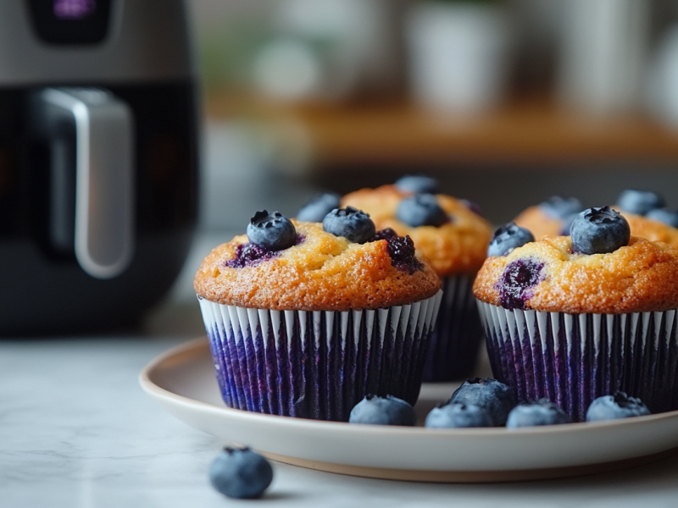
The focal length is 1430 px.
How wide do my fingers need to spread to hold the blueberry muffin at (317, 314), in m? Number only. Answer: 0.068
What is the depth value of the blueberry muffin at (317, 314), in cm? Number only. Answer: 40.9
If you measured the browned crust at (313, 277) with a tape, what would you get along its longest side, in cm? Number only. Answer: 7.0
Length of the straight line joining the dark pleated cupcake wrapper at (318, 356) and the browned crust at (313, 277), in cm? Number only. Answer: 2.3
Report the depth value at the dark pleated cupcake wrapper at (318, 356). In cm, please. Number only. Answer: 41.2
